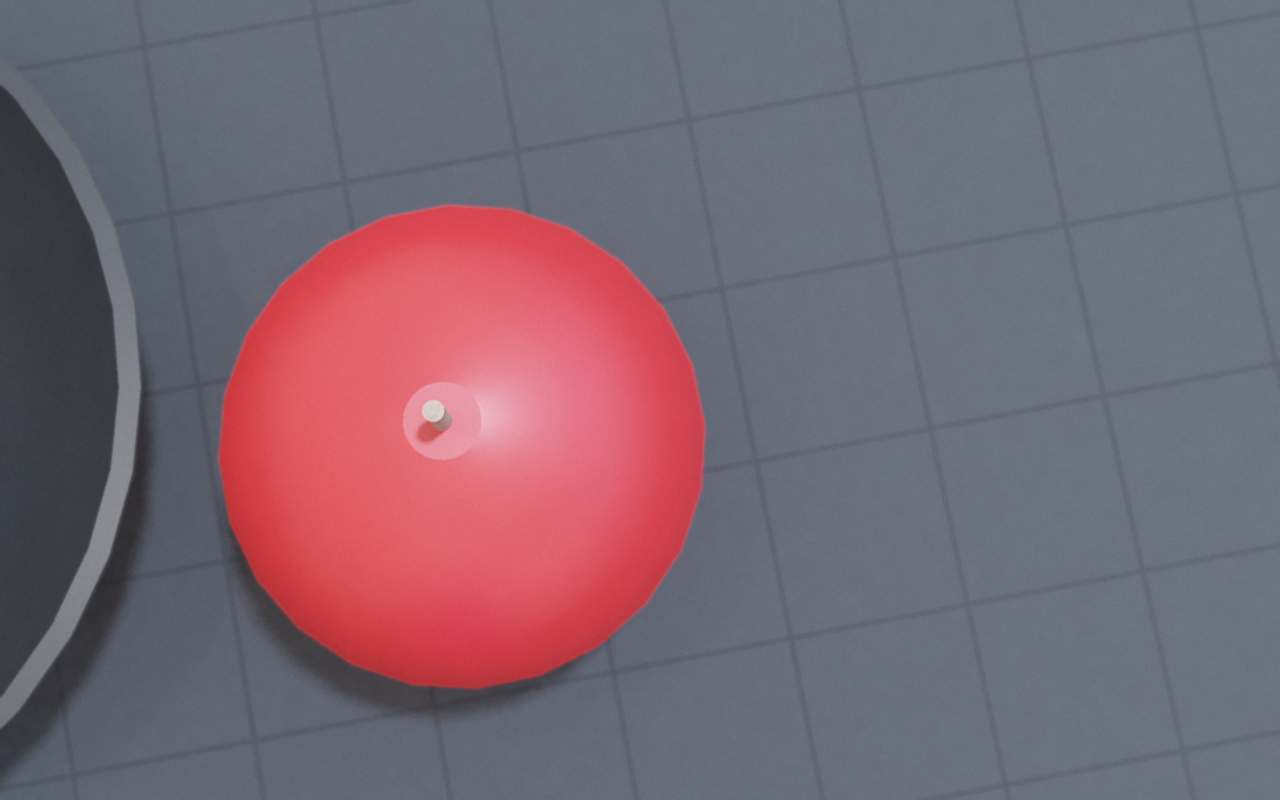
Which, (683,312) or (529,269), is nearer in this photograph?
(529,269)

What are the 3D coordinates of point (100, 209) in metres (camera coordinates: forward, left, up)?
(0.245, 0.075, 0.027)

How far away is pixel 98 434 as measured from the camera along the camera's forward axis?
251 millimetres

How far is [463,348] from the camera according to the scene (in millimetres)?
217

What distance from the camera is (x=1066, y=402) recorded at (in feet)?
0.912

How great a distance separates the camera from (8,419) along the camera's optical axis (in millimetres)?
270

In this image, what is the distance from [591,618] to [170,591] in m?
0.080

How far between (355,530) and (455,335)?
0.089ft

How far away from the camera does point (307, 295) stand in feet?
0.743

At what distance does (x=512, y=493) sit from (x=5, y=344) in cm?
10.1

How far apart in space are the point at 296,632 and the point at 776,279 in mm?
93

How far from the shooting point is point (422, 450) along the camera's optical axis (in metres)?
0.214

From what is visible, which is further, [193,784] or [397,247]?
[193,784]

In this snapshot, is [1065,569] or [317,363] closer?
[317,363]

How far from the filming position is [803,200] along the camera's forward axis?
28.2 cm

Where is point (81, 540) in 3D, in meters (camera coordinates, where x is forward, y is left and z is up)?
(0.246, 0.078, -0.020)

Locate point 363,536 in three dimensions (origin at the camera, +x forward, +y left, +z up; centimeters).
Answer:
(21.6, 3.4, -1.7)

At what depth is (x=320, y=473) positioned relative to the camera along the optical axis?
0.217 metres

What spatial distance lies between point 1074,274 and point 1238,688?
0.069 metres

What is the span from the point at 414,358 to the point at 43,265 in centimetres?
7.8

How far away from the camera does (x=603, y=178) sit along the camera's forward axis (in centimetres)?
28.2
